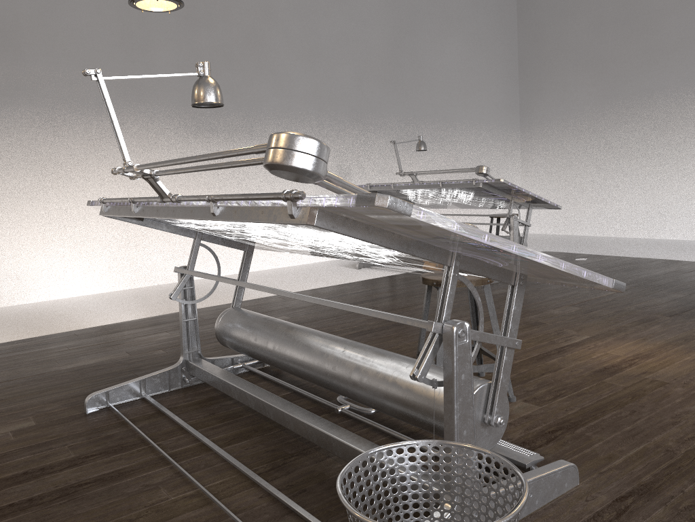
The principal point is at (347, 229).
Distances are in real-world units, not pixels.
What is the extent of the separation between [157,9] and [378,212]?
9.86ft

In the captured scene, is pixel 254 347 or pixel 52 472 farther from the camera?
pixel 254 347

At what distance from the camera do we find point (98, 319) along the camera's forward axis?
4562mm

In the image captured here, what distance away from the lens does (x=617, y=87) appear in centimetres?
831

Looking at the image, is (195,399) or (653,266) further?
(653,266)

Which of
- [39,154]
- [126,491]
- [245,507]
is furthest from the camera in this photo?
[39,154]

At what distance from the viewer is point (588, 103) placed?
868 cm

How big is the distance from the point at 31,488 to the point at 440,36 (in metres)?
7.81

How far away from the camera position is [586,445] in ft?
6.76

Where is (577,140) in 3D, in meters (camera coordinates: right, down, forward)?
(3.39, -1.31, 8.85)

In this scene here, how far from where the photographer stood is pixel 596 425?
2.23 meters

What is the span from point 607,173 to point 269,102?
4926 millimetres

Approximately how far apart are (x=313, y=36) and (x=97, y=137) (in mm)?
2852

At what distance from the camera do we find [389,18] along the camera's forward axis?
25.9 ft

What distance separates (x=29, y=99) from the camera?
5.38m

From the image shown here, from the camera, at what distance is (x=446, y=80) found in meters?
8.60

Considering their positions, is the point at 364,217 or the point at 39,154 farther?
the point at 39,154

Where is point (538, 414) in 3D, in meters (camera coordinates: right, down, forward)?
(0.75, 0.72, 2.35)

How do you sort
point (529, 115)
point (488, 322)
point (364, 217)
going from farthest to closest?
1. point (529, 115)
2. point (488, 322)
3. point (364, 217)

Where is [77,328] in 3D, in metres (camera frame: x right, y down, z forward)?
(-1.93, 0.71, 4.29)

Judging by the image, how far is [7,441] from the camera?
233 cm

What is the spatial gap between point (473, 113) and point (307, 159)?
326 inches

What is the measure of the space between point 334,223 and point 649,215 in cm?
794
